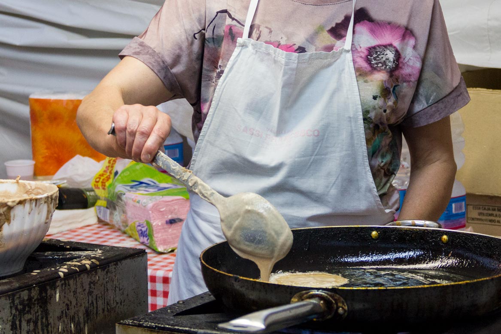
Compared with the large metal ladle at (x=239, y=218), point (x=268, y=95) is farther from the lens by 1.3 feet.
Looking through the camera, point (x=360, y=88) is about 6.0 feet away.
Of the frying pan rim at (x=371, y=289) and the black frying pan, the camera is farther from the black frying pan.
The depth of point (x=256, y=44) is 6.0 feet.
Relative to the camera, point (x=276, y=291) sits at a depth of 4.2 feet.
